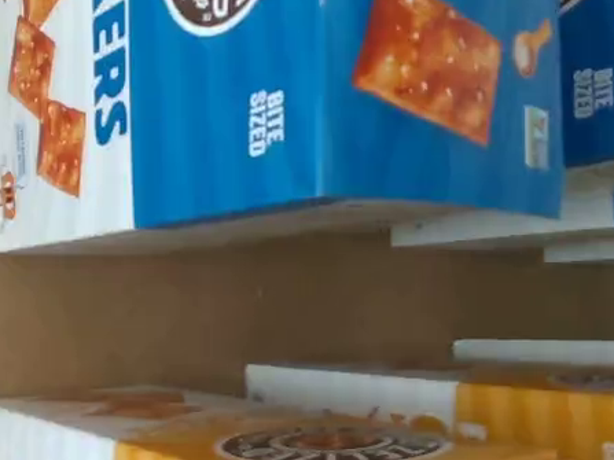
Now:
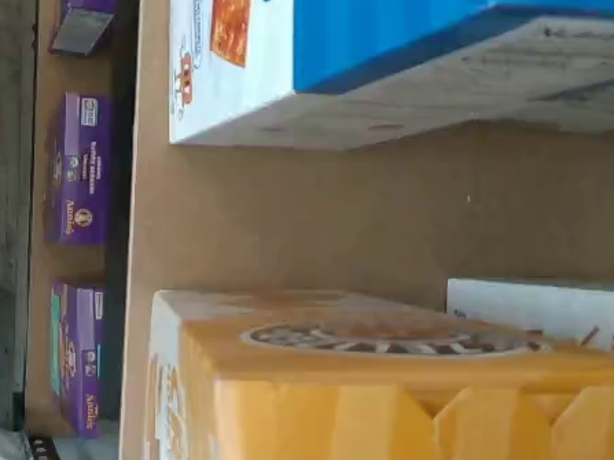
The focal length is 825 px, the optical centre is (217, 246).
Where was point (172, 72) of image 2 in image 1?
out of view
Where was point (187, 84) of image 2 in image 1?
[9, 200]
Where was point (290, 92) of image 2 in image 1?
[130, 228]
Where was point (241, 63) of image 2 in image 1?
[74, 193]
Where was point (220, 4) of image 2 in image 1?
[48, 137]
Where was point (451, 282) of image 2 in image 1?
[249, 368]
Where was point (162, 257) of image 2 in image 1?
out of view
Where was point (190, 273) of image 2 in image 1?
[11, 380]
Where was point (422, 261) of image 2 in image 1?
[224, 351]
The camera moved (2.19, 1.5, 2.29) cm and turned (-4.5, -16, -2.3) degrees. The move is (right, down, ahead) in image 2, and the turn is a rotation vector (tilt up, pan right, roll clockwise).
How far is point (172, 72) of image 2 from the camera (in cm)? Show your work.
In image 1: out of view, so can't triangulate
Depth ≈ 31.6 cm
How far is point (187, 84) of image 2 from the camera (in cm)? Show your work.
In image 1: (9, 200)
Lens distortion: small
Corrected for the turn = (9, 200) rotated by (4.5, 16, 2.3) degrees = (246, 133)
Parallax in x = 246 - 187 = 59 px
Pixels from centre = 246 - 217 = 29 px
Depth = (focal length · move right - pixels from centre · move ahead) / parallax = (825 · 2.19 - 29 · 2.29) / 59 = (1806.75 - 66.41) / 59 = 1740.34 / 59 = 29.5 cm
